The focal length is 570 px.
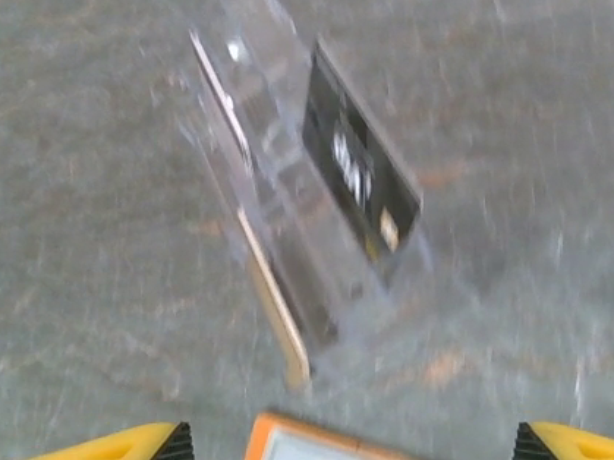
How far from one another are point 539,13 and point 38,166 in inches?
15.01

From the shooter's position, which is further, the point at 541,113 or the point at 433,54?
the point at 433,54

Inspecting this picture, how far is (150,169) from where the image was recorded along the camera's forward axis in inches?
15.99

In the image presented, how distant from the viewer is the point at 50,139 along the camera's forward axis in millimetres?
471

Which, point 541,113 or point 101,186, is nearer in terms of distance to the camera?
point 541,113

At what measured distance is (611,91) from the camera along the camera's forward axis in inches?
10.72

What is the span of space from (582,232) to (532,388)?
0.249ft

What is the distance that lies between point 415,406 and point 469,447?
3.1 centimetres

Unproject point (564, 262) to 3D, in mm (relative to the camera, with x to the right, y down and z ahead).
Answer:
(120, 15, 257)

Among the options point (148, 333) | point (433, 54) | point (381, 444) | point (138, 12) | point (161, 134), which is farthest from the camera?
point (138, 12)

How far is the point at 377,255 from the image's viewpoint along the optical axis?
0.715ft

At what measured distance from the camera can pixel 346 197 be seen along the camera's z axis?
232 mm

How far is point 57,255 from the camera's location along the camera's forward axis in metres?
0.420

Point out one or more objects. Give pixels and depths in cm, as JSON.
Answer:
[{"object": "black card", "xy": [359, 172], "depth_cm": 21.5}]

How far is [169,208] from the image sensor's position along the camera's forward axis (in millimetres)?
384

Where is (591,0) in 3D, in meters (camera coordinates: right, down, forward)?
(0.152, -0.122, 0.293)

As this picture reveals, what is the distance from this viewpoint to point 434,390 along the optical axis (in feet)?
0.873

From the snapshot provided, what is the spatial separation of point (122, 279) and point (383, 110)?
7.88 inches
